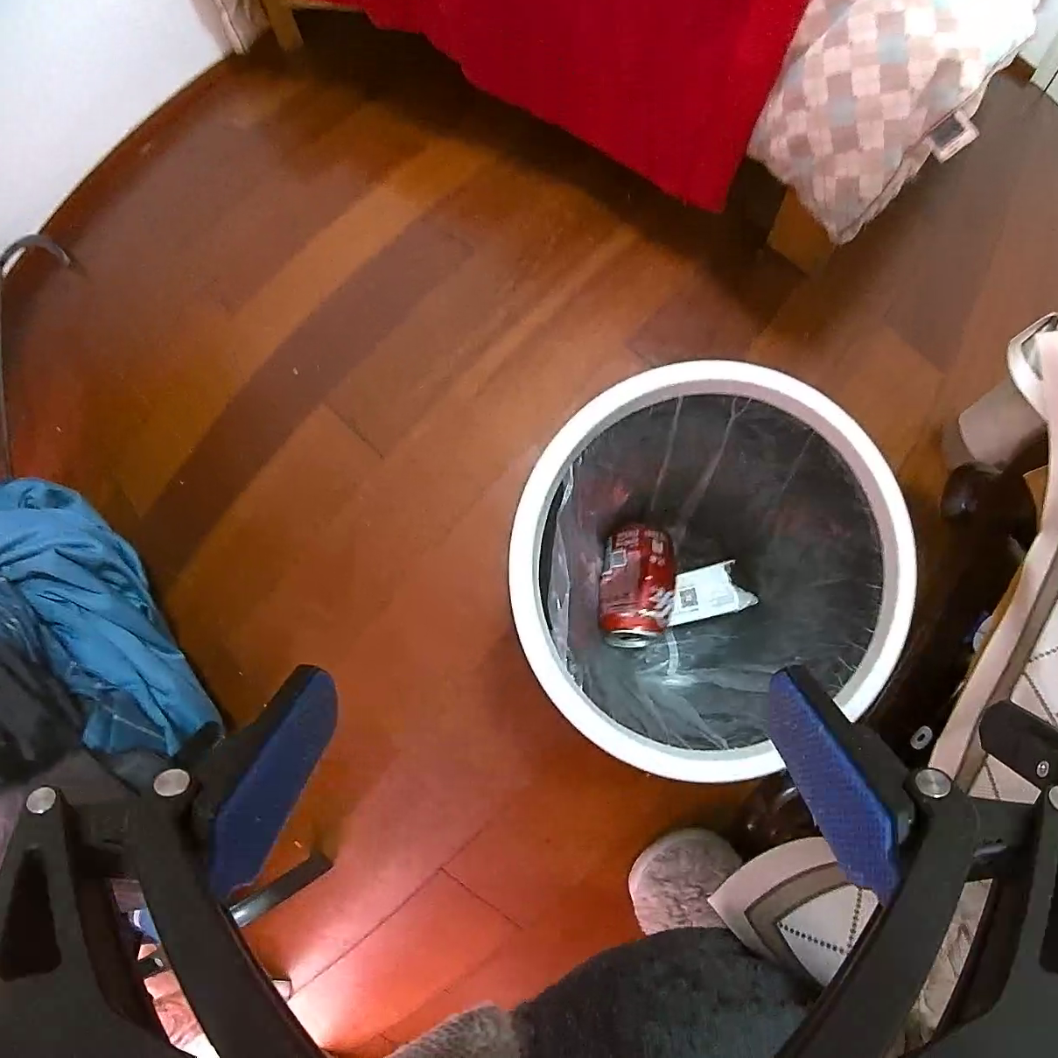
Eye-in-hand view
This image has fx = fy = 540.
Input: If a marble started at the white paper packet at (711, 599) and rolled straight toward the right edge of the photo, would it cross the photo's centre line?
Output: No
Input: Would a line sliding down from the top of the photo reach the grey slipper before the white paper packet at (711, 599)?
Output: No
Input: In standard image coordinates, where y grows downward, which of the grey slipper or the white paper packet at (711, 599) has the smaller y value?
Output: The white paper packet
